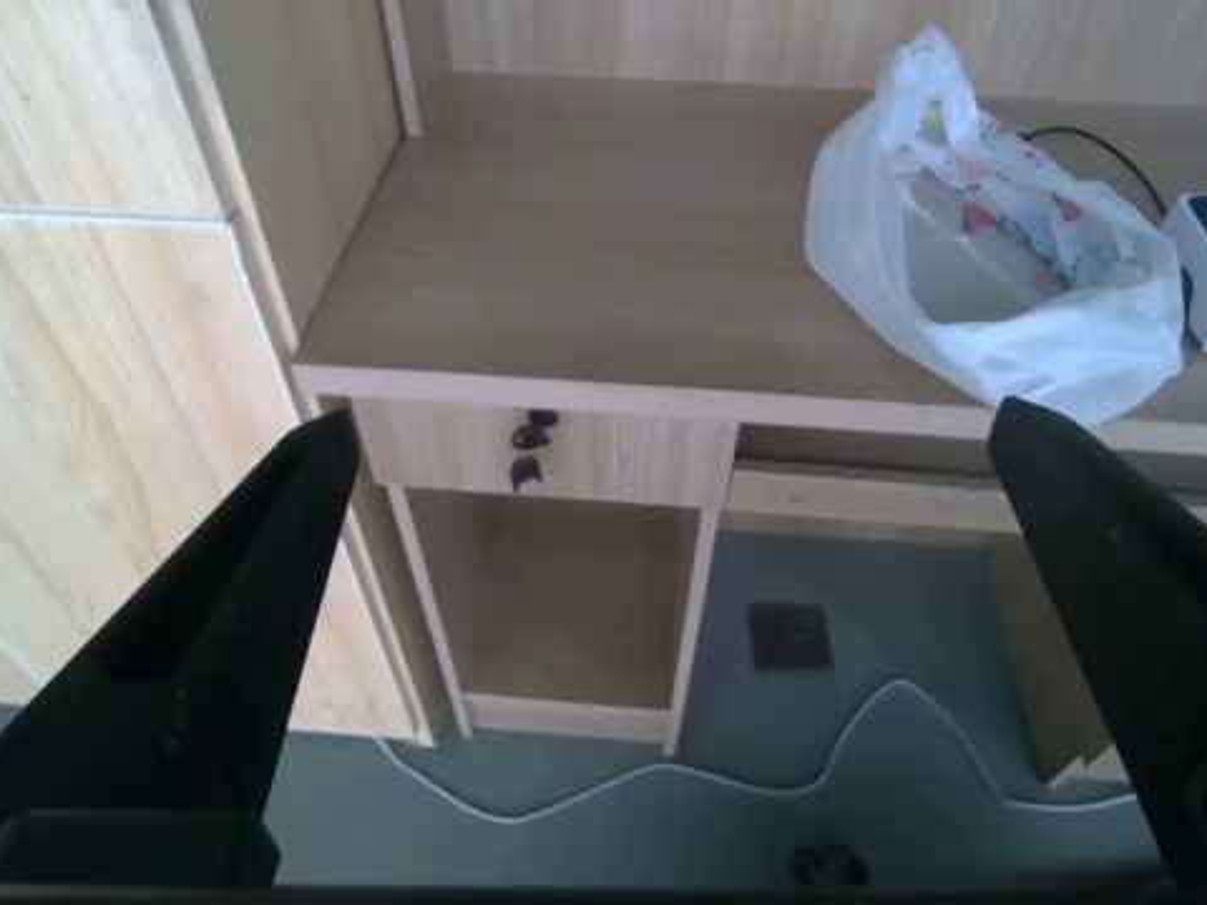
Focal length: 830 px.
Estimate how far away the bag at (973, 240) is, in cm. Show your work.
Actual size ≈ 25.9 cm
Opposite edges: (844, 124), (1146, 397)
Size in the image = √((1146 − 844)² + (397 − 124)²) = 407 px
Distance from the camera = focal length × actual size / size in the image = 830 × 25.9 / 407 = 52.8 cm
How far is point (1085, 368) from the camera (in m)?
0.43
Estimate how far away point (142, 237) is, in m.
0.45
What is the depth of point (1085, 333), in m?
0.42
